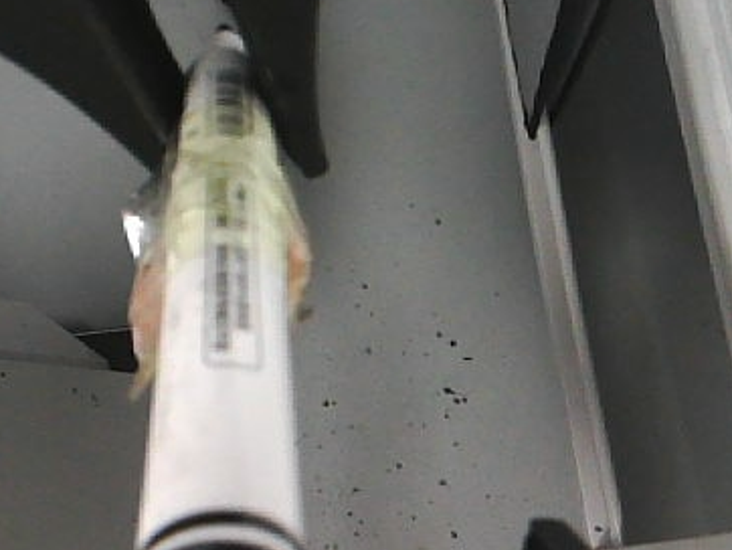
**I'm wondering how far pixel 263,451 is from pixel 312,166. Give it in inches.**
About 3.4 inches.

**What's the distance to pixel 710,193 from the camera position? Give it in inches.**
Close to 11.1 inches.

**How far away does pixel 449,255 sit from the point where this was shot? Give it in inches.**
44.9 inches, roughly.

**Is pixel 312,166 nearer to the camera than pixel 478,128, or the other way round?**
Going with pixel 312,166.

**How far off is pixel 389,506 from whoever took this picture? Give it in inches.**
I'd say 41.5 inches.

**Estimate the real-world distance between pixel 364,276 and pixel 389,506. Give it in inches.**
About 10.4 inches apart.

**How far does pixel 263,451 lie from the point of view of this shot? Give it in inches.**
Somewhere near 3.7 inches.

